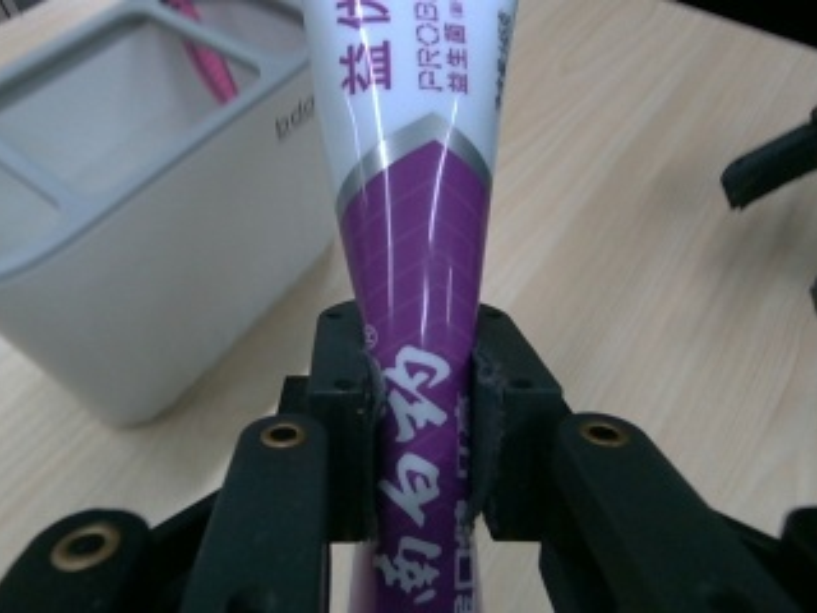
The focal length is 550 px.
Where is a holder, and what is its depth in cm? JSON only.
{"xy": [80, 256], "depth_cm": 14.6}
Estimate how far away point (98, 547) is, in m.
0.056
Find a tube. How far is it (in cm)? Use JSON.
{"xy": [425, 192], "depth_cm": 8.0}
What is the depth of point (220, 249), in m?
0.202
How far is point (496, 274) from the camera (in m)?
0.276
